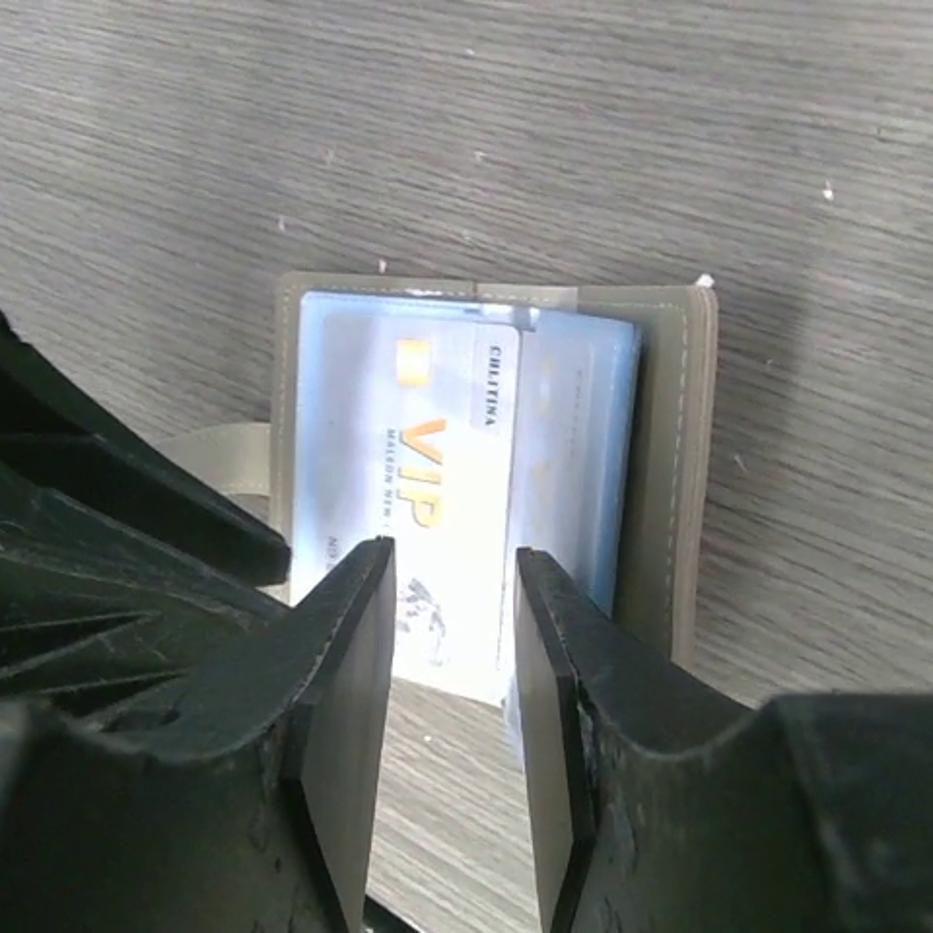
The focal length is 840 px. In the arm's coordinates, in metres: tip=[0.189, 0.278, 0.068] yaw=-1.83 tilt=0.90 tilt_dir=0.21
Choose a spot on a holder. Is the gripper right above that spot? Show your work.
Holder: pixel (687, 448)
Where the gripper would land: (549, 527)
Error right in the picture ≈ 0.027 m
Error up in the picture ≈ 0.019 m
Picture right, in the arm's axes = (cos(yaw), sin(yaw)) = (cos(-1.83), sin(-1.83)) = (-0.256, -0.967)
Picture up, in the arm's axes = (-sin(yaw), cos(yaw)) = (0.967, -0.256)
Move = error right × picture right + error up × picture up = 0.027 × (-0.256, -0.967) + 0.019 × (0.967, -0.256) = (0.011, -0.031) m
Target = tip + move = (0.189, 0.278) + (0.011, -0.031) = (0.200, 0.247) m
Distance to move = √(0.011² + (-0.031)²) = 0.033 m
Lined up (within 0.02 m)? 0.033 ≥ 0.02, so no
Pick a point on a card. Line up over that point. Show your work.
Card: pixel (422, 488)
Where the gripper would land: (549, 527)
Error right in the picture ≈ -0.033 m
Error up in the picture ≈ 0.007 m
Picture right, in the arm's axes = (cos(yaw), sin(yaw)) = (cos(-1.83), sin(-1.83)) = (-0.256, -0.967)
Picture up, in the arm's axes = (-sin(yaw), cos(yaw)) = (0.967, -0.256)
Move = error right × picture right + error up × picture up = -0.033 × (-0.256, -0.967) + 0.007 × (0.967, -0.256) = (0.015, 0.030) m
Target = tip + move = (0.189, 0.278) + (0.015, 0.030) = (0.204, 0.308) m
Distance to move = √(0.015² + 0.030²) = 0.034 m
Already lined up (within 0.02 m)? 0.034 ≥ 0.02, so no
